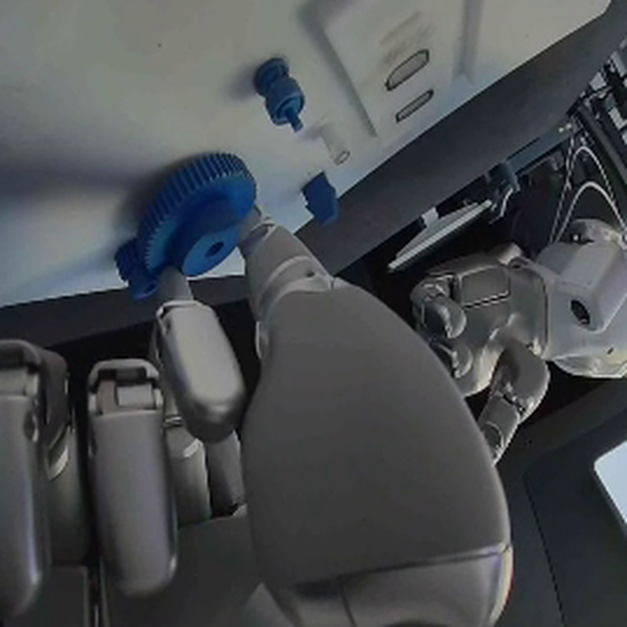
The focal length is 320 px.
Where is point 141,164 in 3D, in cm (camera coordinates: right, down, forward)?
(-6.2, -4.5, 10.0)

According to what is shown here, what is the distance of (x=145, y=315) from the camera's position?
0.246 meters

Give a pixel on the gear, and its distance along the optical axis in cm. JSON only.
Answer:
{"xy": [192, 215], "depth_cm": 12.3}

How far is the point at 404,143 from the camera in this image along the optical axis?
0.226m

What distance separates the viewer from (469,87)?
0.187 metres

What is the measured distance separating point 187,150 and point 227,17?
49 mm

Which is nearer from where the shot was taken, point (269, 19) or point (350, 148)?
point (269, 19)

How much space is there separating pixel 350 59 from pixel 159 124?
2.81 inches

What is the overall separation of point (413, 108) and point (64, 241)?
0.186m

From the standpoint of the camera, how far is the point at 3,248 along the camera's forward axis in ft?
0.262

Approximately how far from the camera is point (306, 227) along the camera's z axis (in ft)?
0.956

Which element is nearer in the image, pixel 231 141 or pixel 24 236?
pixel 24 236

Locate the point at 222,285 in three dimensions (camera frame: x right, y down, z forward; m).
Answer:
(-0.094, -0.024, 0.318)

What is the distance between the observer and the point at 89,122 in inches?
2.75

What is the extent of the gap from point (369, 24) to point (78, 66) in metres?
0.090

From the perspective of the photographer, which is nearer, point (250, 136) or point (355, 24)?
point (355, 24)

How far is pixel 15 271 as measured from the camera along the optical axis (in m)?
0.094

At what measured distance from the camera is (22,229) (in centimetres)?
8.1
